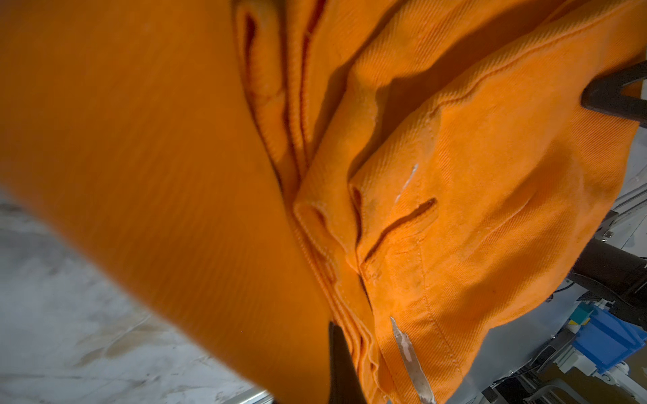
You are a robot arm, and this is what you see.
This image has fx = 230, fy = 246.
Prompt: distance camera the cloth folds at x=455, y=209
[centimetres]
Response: 15.6 centimetres.

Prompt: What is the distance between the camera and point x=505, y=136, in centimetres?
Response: 14.5 centimetres.

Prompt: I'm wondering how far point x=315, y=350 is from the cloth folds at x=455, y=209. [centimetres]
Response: 12.6 centimetres.

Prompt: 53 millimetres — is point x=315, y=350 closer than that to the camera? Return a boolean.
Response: False

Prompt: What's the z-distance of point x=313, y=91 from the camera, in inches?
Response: 3.6 inches.

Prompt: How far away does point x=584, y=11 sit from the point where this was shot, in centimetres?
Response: 11.6 centimetres.

